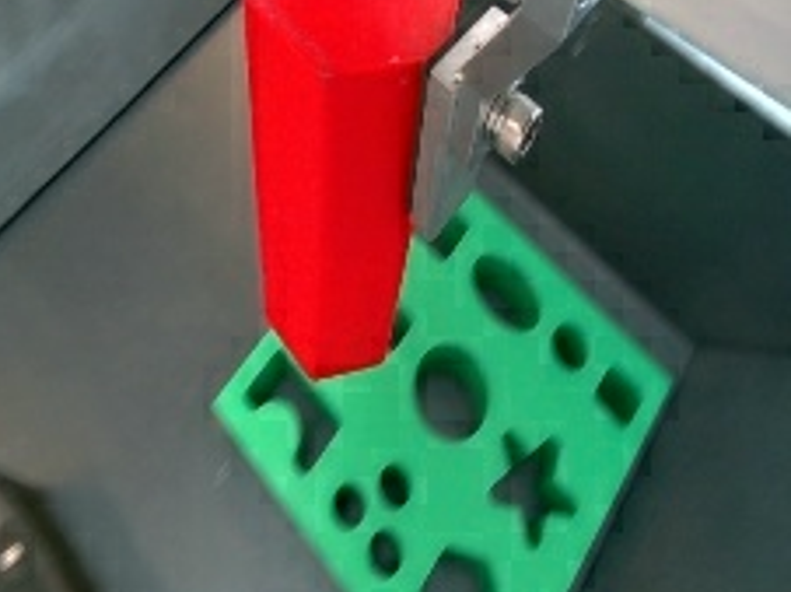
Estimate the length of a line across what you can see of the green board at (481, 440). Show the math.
True size ≈ 24.4 cm
Edges: (322, 556), (625, 336)
Apparent size = √((625 - 322)² + (556 - 336)²) = 374 px
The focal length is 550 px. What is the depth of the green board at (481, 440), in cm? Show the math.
Depth = focal length · true size / apparent size = 550 · 24.4 / 374 = 35.9 cm
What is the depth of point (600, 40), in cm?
39.5
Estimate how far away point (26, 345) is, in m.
0.454
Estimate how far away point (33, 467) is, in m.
0.419
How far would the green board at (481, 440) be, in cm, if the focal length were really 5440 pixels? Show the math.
Depth = focal length · true size / apparent size = 5440 · 24.4 / 374 = 354.9 cm
